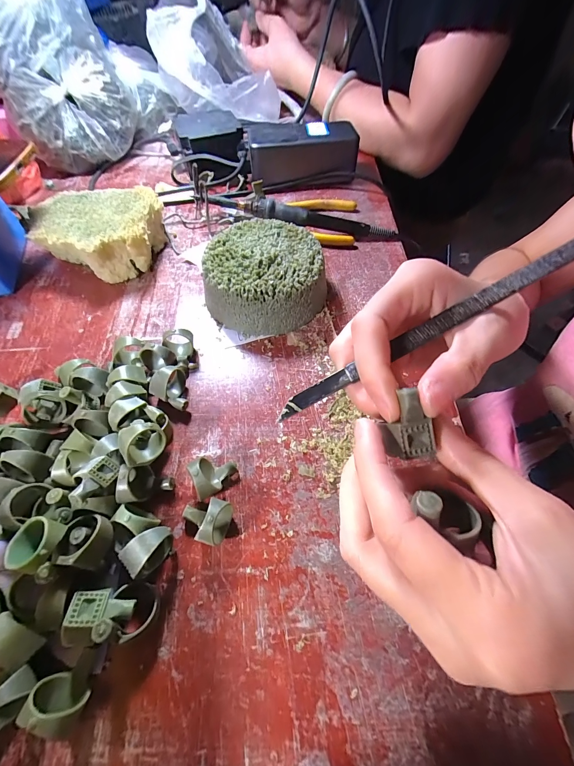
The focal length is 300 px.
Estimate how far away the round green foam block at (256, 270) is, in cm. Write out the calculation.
Edge pixels: (202, 277), (325, 277)
Physical span: about 10.9 cm
Span in the image = 325 - 202 = 123 px
Depth = focal length * physical span / span in the image = 300 * 10.9 / 123 = 26.6 cm
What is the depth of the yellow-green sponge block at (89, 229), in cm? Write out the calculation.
Edge pixels: (28, 237), (167, 237)
Physical span: about 13.8 cm
Span in the image = 167 - 28 = 139 px
Depth = focal length * physical span / span in the image = 300 * 13.8 / 139 = 29.8 cm
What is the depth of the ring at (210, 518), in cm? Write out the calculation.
Edge pixels: (182, 516), (232, 516)
Physical span: about 2.9 cm
Span in the image = 232 - 182 = 50 px
Depth = focal length * physical span / span in the image = 300 * 2.9 / 50 = 17.4 cm
